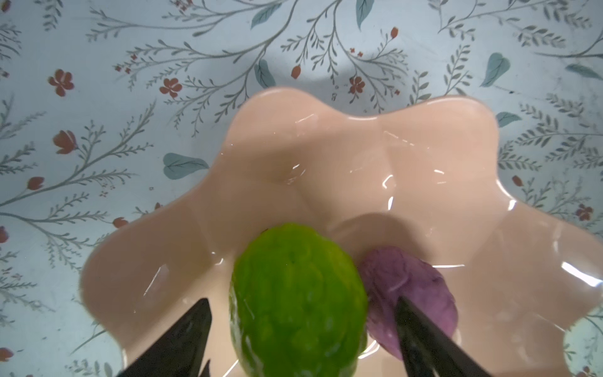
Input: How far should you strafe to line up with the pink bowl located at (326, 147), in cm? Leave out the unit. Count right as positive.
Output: +1.5
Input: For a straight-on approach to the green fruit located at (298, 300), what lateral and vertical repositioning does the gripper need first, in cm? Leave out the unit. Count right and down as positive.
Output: (-0.1, -1.4)
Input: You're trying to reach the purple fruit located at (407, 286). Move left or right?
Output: right
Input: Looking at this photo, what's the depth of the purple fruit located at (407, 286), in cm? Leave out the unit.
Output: 10.8
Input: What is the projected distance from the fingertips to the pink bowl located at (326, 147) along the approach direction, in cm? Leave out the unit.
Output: 5.4
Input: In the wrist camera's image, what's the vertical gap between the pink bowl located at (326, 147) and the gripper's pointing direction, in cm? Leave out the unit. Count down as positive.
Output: -5.4
